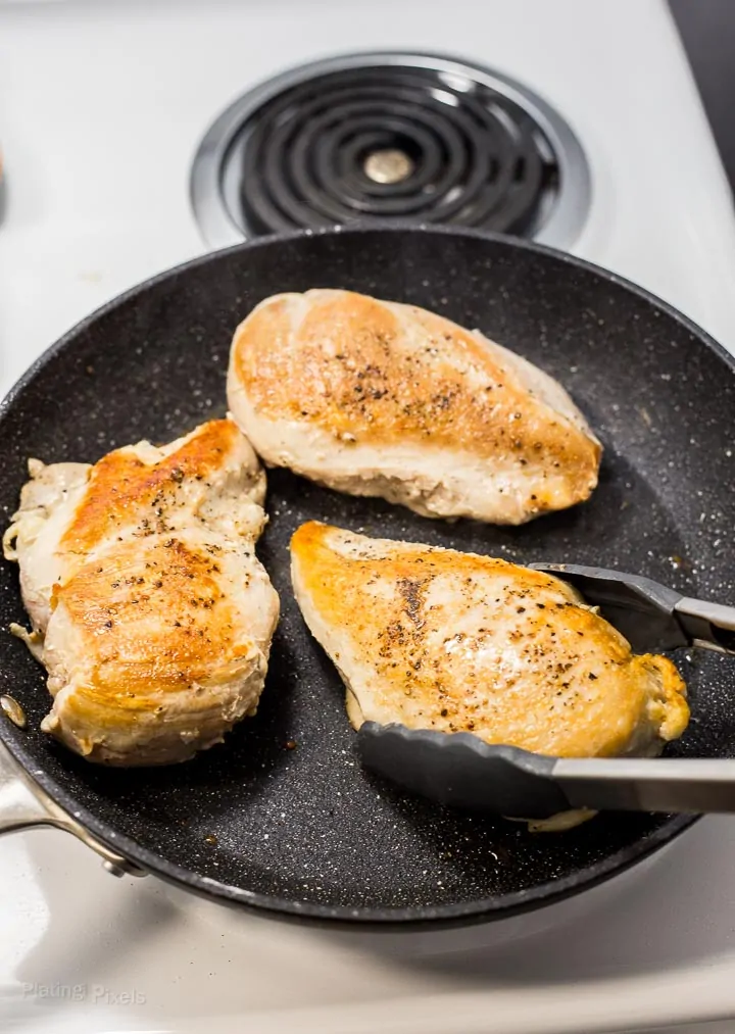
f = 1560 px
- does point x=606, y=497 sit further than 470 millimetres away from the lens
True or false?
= true
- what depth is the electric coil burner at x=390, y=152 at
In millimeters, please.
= 822
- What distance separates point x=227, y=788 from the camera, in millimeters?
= 637
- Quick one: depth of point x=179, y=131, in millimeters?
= 826
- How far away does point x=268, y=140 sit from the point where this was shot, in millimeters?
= 814
